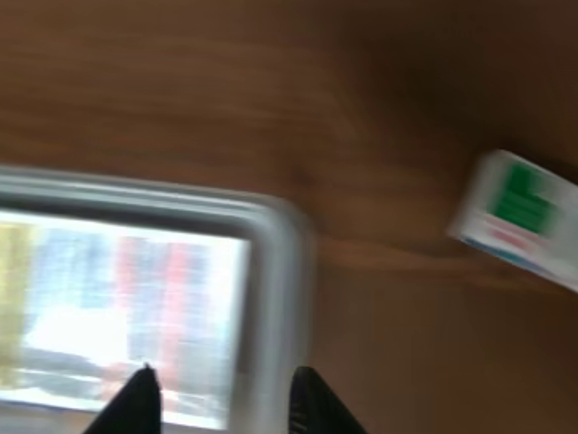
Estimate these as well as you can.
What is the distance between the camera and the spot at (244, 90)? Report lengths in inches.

Along the camera's viewing axis, the spot at (244, 90) is 12.2 in out.

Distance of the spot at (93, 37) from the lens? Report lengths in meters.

The depth of the spot at (93, 37) is 0.304 m.

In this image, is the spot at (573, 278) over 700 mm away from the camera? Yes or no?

no

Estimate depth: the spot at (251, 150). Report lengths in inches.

From the lens, the spot at (251, 150) is about 12.1 in away.

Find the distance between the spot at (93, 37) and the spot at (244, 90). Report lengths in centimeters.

Measured in 3D, the distance from the spot at (93, 37) to the spot at (244, 90) is 9.8 cm.

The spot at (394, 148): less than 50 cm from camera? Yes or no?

yes

